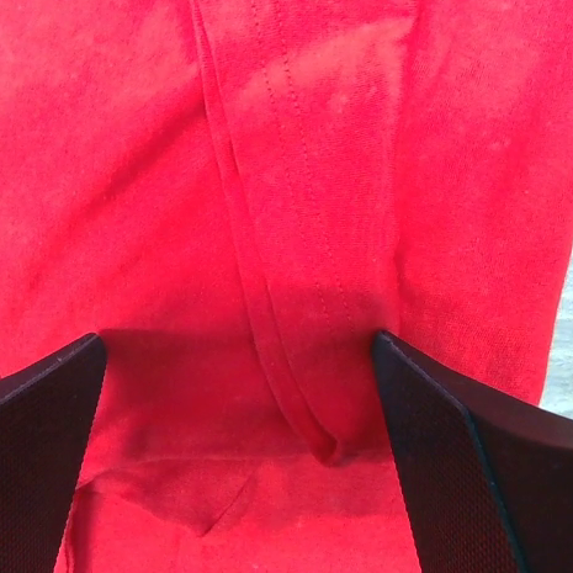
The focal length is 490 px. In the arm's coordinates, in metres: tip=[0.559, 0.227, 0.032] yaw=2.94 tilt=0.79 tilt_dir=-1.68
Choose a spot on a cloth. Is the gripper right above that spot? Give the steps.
Cloth: at (104, 166)
Going straight down, the gripper lands at: (235, 343)
Gap right in the image ≈ -0.038 m
Gap up in the image ≈ 0.055 m
Image right, in the arm's axes = (cos(yaw), sin(yaw)) = (cos(2.94), sin(2.94)) = (-0.980, 0.200)
Image up, in the arm's axes = (-sin(yaw), cos(yaw)) = (-0.200, -0.980)
Move = gap right × image right + gap up × image up = -0.038 × (-0.980, 0.200) + 0.055 × (-0.200, -0.980) = (0.026, -0.061) m
Goal = tip + move = (0.559, 0.227) + (0.026, -0.061) = (0.585, 0.166) m
Distance to move = √(0.026² + (-0.061)²) = 0.066 m
Lined up (within 0.02 m)? 0.066 ≥ 0.02, so no
